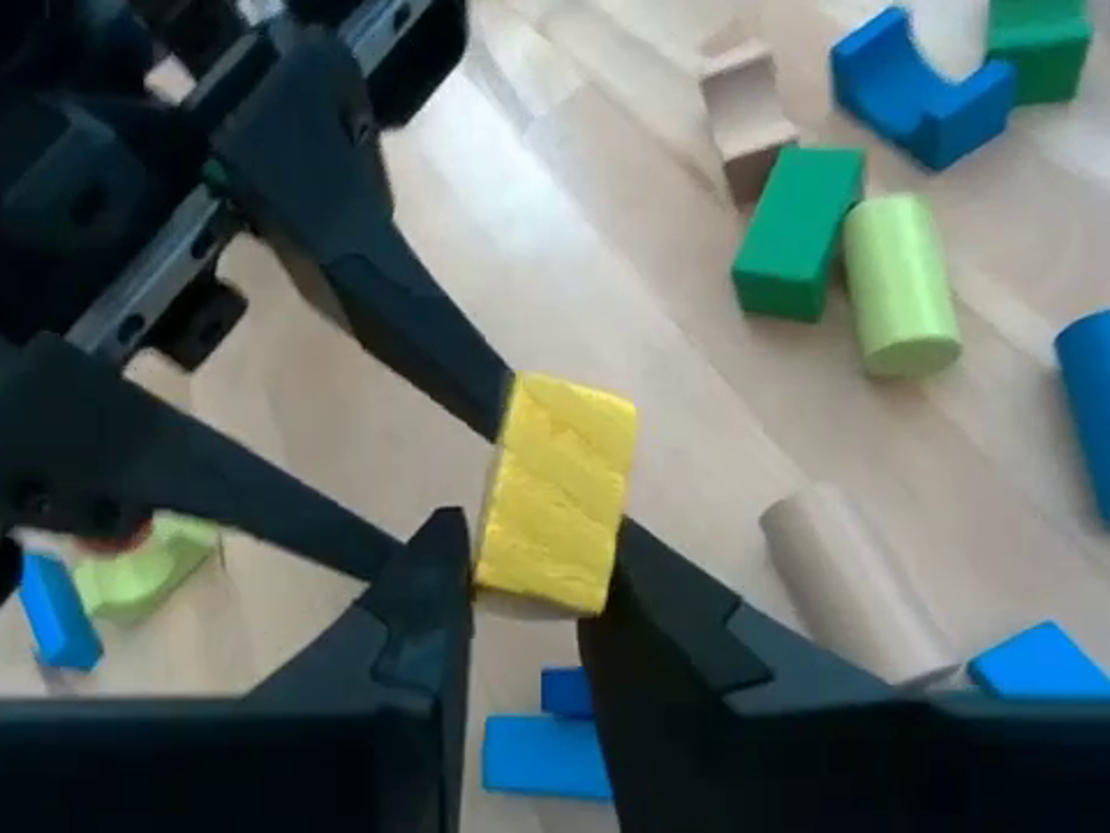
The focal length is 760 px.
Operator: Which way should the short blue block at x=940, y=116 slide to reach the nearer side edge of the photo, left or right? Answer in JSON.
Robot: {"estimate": "right"}
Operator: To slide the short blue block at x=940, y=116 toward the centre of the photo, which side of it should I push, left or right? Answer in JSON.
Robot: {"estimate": "right"}
